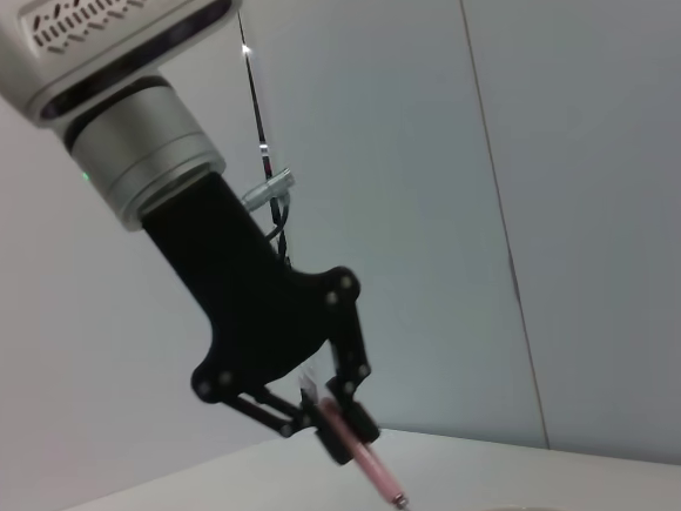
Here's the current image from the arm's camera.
How far off is the surface at [118, 415] from whoever took this picture, in inches? Number only.
34
Now find how far the surface at [433, 493] is from the surface at [263, 168]. Report lengths in inches. Number only.
22
quick check: the surface at [356, 200] or the surface at [501, 187] closer to cam?
surface at [501, 187]
I'd like the distance from the camera to the surface at [433, 493]. Report lengths in inches. Number only.
25
Compare the depth of the surface at [263, 168] and the surface at [544, 4]. Which is farther?
surface at [263, 168]
what depth is the surface at [303, 49] at
Report lengths in inches. Number only.
37
Tell me the distance between the surface at [118, 415] and the surface at [356, 200]. Report lengths in inches. Number only.
15
